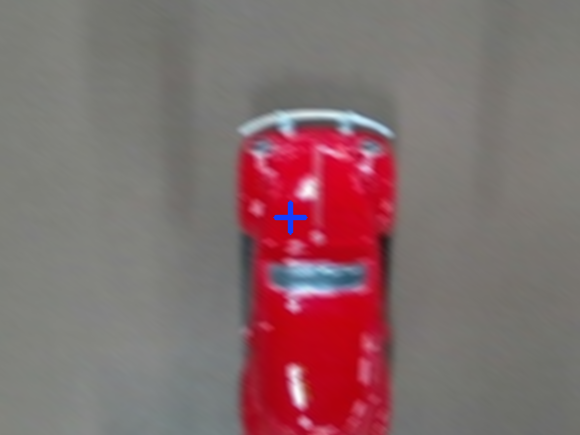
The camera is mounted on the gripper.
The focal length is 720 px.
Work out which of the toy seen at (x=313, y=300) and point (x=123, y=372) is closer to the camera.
The toy seen at (x=313, y=300).
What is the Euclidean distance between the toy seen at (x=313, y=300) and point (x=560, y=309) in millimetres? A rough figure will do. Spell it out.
Eighty-nine millimetres.
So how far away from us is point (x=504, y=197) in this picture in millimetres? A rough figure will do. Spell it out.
Two hundred twenty-three millimetres.
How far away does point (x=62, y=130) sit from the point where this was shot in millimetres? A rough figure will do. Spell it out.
Two hundred seventeen millimetres.
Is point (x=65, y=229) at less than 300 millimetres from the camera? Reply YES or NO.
YES.
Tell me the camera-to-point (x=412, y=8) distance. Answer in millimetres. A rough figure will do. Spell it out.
Two hundred ten millimetres.
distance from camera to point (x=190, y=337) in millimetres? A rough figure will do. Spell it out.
Two hundred thirty-two millimetres.
